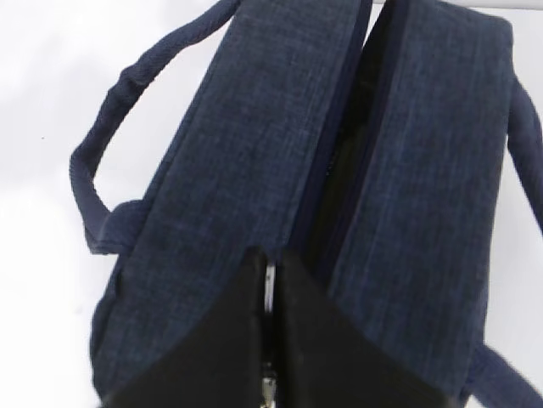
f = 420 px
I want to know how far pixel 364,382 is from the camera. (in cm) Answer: 6.1
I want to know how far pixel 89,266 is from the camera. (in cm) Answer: 39.8
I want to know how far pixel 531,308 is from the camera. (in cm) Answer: 32.5
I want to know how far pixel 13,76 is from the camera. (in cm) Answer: 45.0
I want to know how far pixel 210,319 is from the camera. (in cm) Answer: 8.1
